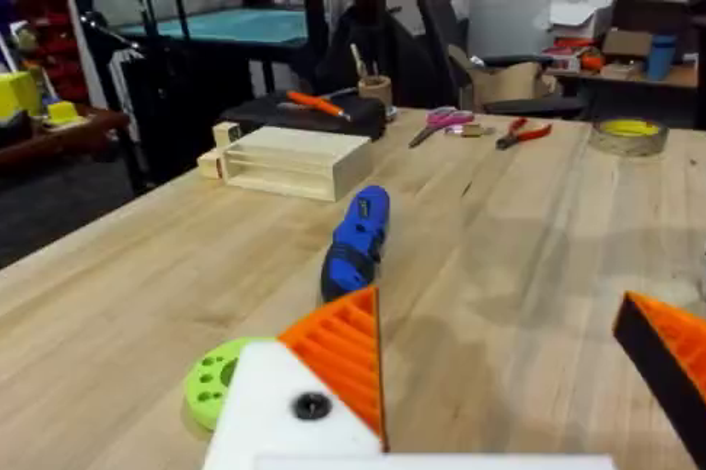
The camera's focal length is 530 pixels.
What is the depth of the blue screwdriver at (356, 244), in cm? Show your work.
Actual size ≈ 5.1 cm
Edge pixels: (332, 237), (380, 252)
Size in pixels = √((380 - 332)² + (252 - 237)²) = 50 px
Depth = focal length · actual size / size in pixels = 530 · 5.1 / 50 = 54.1 cm
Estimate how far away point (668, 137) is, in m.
0.83
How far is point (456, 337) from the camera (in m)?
0.45
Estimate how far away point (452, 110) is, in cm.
97.3
